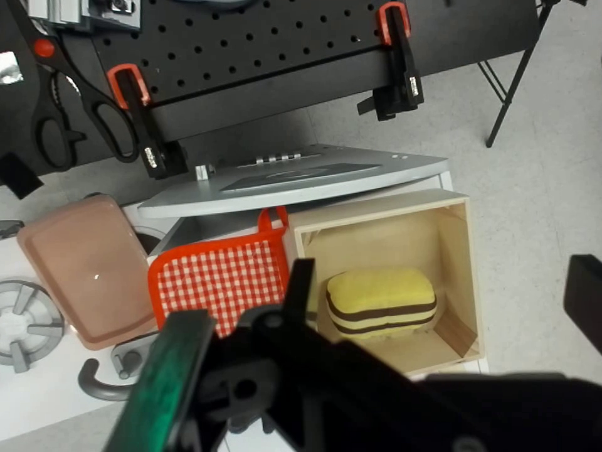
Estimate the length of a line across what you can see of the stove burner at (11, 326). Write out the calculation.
True size ~ 13.0 cm
Edges: (10, 364), (14, 280)
Size in pixels = sqrt((14 - 10)**2 + (364 - 280)**2) = 84 px
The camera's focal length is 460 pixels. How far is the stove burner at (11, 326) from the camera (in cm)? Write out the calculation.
Depth = focal length * true size / size in pixels = 460 * 13.0 / 84 = 71.2 cm
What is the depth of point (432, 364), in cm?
35.7
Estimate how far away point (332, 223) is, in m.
0.319
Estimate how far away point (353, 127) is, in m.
1.198
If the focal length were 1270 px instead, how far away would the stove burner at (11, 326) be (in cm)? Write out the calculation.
Depth = focal length * true size / size in pixels = 1270 * 13.0 / 84 = 196.5 cm
